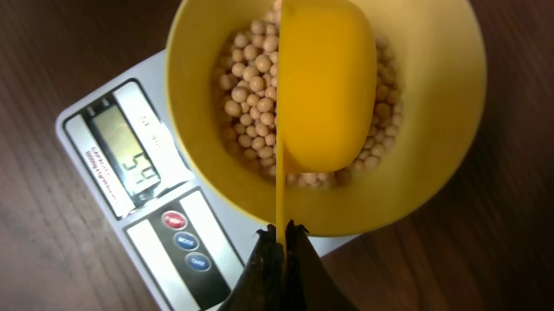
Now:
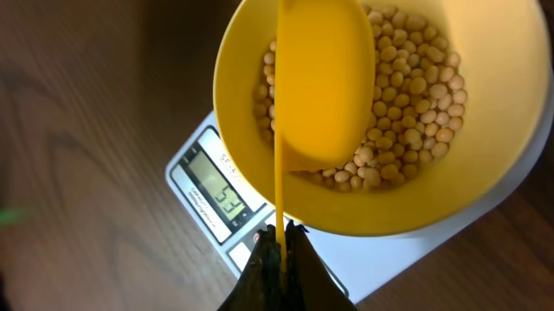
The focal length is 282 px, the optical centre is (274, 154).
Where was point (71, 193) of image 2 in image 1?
out of view
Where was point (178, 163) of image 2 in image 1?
[79, 113]
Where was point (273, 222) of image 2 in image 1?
[190, 203]
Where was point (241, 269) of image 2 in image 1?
[138, 249]
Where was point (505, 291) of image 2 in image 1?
[377, 286]
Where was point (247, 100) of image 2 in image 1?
[200, 63]
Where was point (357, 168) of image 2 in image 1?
hidden
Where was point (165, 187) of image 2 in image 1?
[51, 139]
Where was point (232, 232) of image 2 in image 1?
[136, 207]
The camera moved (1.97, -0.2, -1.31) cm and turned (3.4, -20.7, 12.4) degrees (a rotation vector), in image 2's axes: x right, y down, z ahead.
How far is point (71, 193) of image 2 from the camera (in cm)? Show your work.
Same point in image 1: out of view, so can't triangulate
Depth ≈ 26.7 cm
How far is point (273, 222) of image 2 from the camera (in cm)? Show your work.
Same point in image 1: (190, 203)
Lens distortion: small
Corrected for the turn = (190, 203) rotated by (-3.4, 20.7, -12.4) degrees = (307, 224)
Shift in x = 307 - 273 = 34 px
Pixels from centre = 307 - 274 = 33 px
Depth = (focal length · move right - pixels from centre · move ahead) / shift = (282 · 1.97 - 33 · (-1.31)) / 34 = (555.54 - (-43.23)) / 34 = 598.77 / 34 = 17.6 cm
